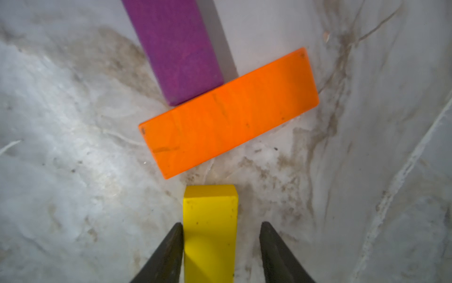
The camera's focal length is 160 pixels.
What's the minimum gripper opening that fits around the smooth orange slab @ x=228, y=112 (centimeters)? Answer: Approximately 2.8 cm
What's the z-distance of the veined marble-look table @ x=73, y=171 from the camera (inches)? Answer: Approximately 3.4 in
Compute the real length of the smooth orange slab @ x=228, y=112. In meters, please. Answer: Approximately 0.088 m
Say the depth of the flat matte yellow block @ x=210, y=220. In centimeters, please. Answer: Approximately 8.4 cm
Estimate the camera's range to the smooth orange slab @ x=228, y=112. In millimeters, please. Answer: Approximately 78 mm
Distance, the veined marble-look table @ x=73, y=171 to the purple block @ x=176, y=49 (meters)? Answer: Approximately 0.083 m
